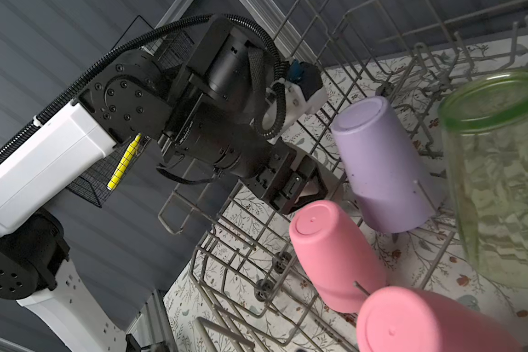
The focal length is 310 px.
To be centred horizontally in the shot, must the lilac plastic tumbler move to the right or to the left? left
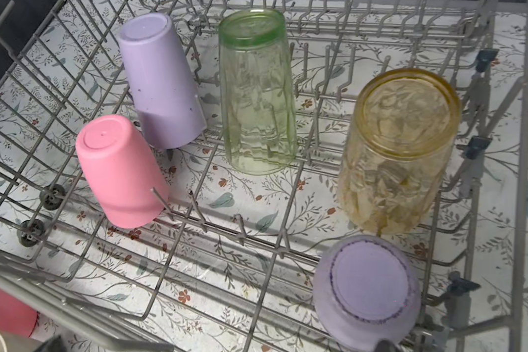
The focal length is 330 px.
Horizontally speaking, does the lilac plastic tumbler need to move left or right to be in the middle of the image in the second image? right
